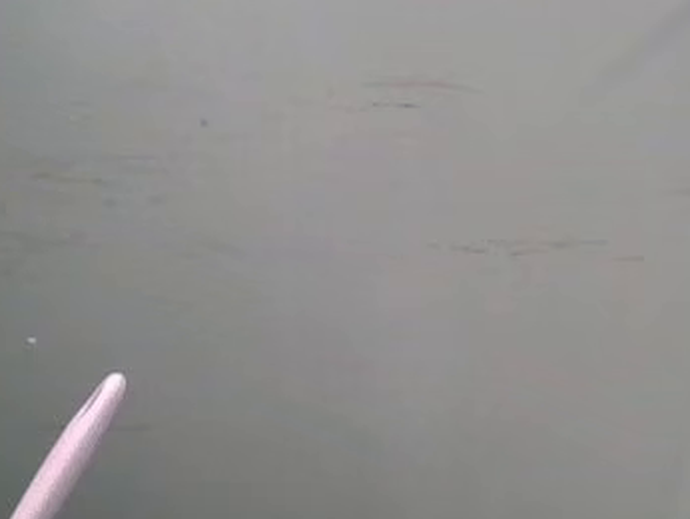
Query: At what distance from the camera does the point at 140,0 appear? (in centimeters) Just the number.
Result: 72
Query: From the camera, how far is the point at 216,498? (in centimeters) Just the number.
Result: 80
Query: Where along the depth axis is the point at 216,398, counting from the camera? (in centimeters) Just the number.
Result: 78
